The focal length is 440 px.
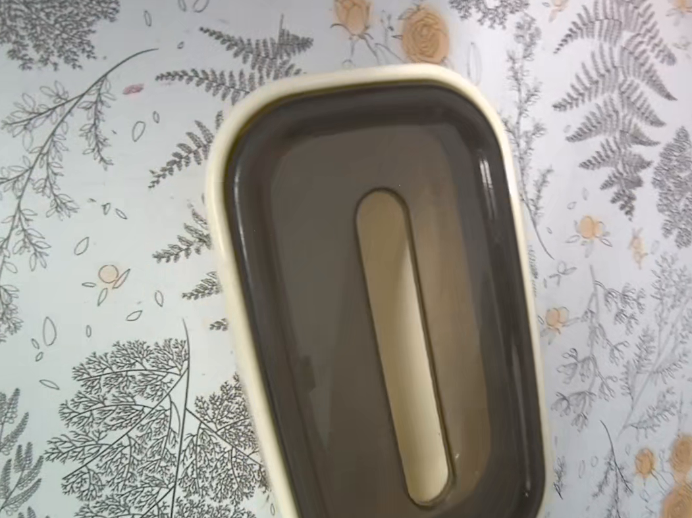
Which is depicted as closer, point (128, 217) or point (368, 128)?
point (368, 128)

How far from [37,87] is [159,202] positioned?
0.059 m

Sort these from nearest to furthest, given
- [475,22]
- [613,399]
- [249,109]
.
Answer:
1. [249,109]
2. [475,22]
3. [613,399]

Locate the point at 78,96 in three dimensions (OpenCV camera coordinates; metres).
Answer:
(-0.109, -0.061, 0.199)

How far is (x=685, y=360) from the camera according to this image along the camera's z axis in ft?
0.979

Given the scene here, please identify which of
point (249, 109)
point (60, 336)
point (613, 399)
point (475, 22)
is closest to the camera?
point (249, 109)

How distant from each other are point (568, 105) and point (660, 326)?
0.159 metres

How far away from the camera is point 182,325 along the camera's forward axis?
0.210 metres

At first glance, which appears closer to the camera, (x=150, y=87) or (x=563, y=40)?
(x=150, y=87)

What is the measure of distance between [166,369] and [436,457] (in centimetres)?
12.7

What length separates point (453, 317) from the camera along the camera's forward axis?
17.9 cm

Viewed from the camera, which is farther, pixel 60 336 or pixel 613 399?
pixel 613 399

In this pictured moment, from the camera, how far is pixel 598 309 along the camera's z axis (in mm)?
276

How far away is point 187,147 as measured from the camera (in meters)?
0.210

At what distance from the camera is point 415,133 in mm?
172

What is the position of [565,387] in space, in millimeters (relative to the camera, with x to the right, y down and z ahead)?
(144, 79, 271)

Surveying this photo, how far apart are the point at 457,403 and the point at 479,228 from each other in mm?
69

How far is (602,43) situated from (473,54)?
0.305 feet

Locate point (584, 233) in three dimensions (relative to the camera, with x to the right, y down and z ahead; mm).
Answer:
(152, -15, 271)

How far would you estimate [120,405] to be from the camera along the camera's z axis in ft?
0.665

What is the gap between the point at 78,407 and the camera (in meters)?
0.198

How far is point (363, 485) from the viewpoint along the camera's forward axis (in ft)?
0.533

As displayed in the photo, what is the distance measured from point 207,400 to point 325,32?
175mm
